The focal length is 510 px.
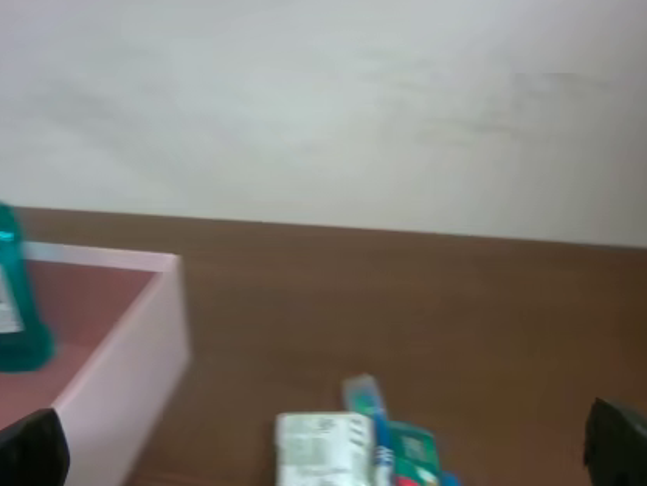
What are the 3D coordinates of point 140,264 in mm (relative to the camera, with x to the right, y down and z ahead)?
(-133, 16, 360)

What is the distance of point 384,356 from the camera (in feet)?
1.347

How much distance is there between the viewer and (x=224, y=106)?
591 millimetres

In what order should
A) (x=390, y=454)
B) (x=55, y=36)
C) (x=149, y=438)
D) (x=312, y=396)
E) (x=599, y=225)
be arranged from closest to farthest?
(x=390, y=454) < (x=149, y=438) < (x=312, y=396) < (x=55, y=36) < (x=599, y=225)

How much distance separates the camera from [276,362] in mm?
399

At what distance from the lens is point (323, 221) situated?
644 millimetres

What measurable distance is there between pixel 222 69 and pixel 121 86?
0.416 ft

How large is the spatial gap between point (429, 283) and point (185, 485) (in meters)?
0.316

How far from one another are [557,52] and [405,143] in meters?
0.181

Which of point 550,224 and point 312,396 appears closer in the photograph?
point 312,396

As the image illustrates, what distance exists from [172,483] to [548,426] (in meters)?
0.251

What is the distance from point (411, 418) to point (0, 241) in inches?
11.88

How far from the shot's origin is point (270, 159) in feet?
2.014

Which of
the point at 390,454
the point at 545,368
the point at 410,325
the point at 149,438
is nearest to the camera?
the point at 390,454

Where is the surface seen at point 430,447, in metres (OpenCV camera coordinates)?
(0.066, 0.128, 0.313)

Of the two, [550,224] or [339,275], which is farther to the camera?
[550,224]

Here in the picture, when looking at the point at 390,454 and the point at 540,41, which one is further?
the point at 540,41

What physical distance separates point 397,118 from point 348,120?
0.186 feet

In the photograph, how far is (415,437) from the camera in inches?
12.57

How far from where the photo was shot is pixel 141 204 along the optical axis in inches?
25.90

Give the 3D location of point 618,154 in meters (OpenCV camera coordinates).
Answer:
(0.330, -0.099, 0.574)

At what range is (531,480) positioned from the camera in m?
0.306

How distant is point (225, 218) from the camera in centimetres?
65.6
